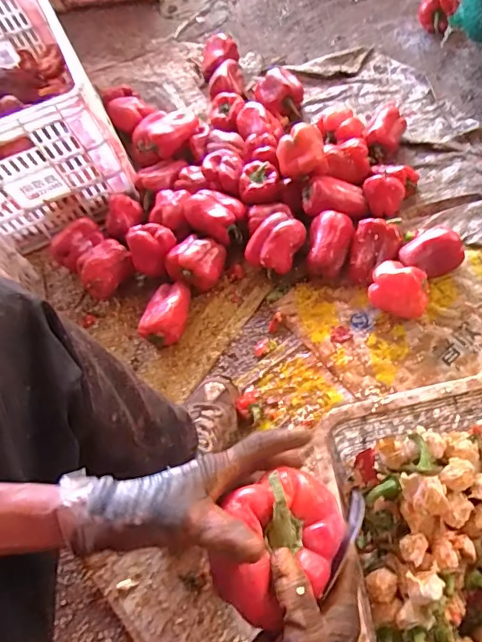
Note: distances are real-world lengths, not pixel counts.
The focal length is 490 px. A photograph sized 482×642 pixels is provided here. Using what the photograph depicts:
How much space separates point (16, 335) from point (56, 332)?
0.113 ft

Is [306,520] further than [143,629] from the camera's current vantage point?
No

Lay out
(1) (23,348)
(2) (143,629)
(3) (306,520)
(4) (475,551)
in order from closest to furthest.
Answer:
(3) (306,520) → (1) (23,348) → (4) (475,551) → (2) (143,629)

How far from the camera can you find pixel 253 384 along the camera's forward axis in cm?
88.5

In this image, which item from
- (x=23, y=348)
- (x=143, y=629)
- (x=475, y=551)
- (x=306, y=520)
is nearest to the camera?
(x=306, y=520)

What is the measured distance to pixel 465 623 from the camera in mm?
558

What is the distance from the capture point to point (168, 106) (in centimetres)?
125.5

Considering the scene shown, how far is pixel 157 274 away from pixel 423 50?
0.920m

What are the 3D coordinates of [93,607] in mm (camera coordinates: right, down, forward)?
(-201, 422, 794)

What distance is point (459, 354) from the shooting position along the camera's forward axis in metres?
0.819

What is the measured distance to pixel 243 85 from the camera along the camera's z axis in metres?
1.248

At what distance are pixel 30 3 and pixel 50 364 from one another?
3.699 ft

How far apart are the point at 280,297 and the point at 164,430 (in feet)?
1.276

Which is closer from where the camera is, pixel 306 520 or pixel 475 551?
pixel 306 520

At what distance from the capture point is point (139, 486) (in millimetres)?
379

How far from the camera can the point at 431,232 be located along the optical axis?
87.1cm

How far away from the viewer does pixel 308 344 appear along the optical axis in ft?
2.951

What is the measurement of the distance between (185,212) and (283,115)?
43.0cm

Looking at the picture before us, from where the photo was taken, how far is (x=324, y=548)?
377 millimetres

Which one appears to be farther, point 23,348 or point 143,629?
point 143,629

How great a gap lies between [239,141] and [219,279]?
1.012ft

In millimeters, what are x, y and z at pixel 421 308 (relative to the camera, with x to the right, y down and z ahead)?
(325, -21, 821)

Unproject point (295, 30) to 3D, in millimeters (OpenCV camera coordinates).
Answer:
(170, -821, 1373)
